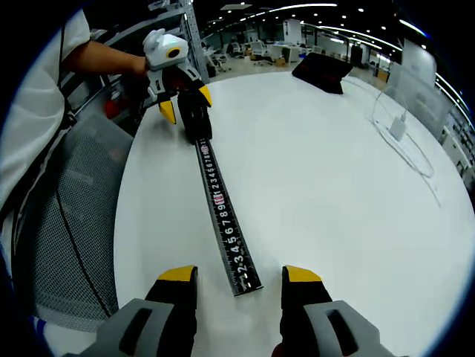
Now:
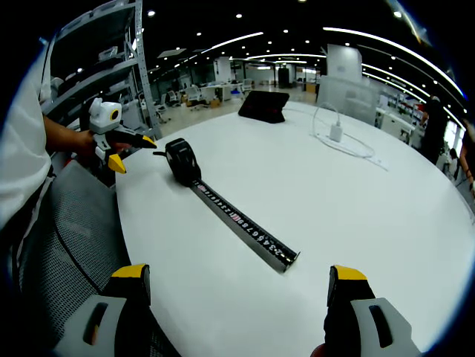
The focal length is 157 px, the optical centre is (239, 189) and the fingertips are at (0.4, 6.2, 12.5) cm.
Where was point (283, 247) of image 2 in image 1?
[251, 267]
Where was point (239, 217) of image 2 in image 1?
[223, 200]
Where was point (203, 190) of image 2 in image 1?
[204, 153]
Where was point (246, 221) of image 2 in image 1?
[227, 208]
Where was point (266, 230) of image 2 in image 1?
[242, 232]
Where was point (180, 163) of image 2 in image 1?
[189, 116]
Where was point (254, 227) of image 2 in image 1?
[232, 222]
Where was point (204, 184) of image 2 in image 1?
[209, 145]
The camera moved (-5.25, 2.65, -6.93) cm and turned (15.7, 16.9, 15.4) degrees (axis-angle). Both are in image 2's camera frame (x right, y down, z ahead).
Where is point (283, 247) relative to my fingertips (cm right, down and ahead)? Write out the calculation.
In image 1: (251, 267)
Lens distortion: small
Corrected for the turn = (251, 267) rotated by (-15.7, -16.9, -15.4) degrees = (234, 330)
Shift in y = 330 - 247 = 83 px
Pixels from centre = 330 - 189 = 141 px
Depth = (focal length * move down - pixels from centre * move ahead) / shift = (157 * 2.65 - 141 * (-6.93)) / 83 = (416.05 - (-977.13)) / 83 = 1393.18 / 83 = 16.8 cm
Right of the camera: about 5.1 cm
Down from the camera: about 6.7 cm
Offset = (right, down, depth) - fingertips = (5.1, 6.7, 16.8) - (0.4, 6.2, 12.5) = (4.7, 0.5, 4.3) cm
Would the fingertips close on that exact spot? no
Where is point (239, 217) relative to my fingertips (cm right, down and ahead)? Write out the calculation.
In image 1: (223, 200)
Lens distortion: small
Corrected for the turn = (223, 200) rotated by (-15.7, -16.9, -15.4) degrees = (181, 259)
Shift in x = 181 - 239 = -58 px
Pixels from centre = 181 - 239 = -58 px
Depth = (focal length * move right - pixels from centre * move ahead) / shift = (157 * (-5.25) - (-58) * (-6.93)) / (-58) = (-824.25 - 401.94) / (-58) = -1226.19 / (-58) = 21.1 cm
Right of the camera = (x - centre x) * depth / focal length = (239 - 239) * 21.1 / 157 = 0.0 cm
Down from the camera = (y - centre y) * depth / focal length = (217 - 189) * 21.1 / 157 = 3.8 cm
Offset = (right, down, depth) - fingertips = (0.0, 3.8, 21.1) - (0.4, 6.2, 12.5) = (-0.4, -2.4, 8.6) cm
Would the fingertips close on that exact spot? no
